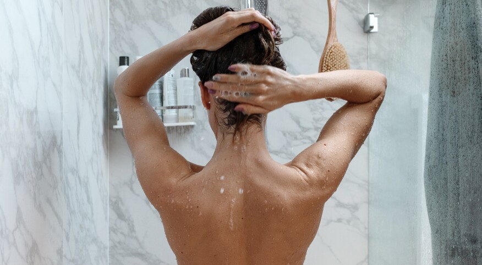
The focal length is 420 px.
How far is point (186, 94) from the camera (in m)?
1.79
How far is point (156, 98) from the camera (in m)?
1.76
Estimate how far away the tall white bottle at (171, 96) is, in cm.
177.6
